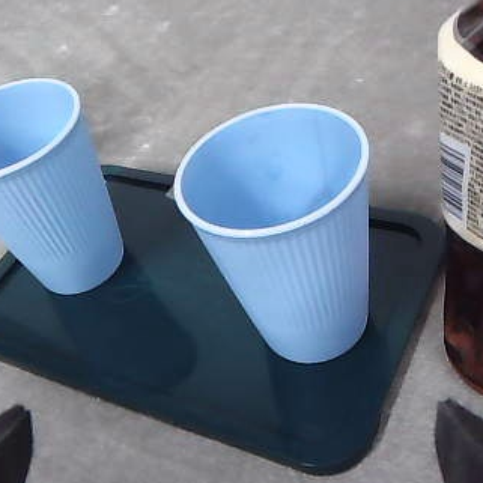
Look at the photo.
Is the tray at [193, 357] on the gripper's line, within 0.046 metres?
no

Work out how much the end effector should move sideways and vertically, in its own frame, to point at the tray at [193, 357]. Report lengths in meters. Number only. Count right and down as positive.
-0.021, 0.102

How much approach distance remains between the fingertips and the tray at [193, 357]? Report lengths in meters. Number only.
0.207

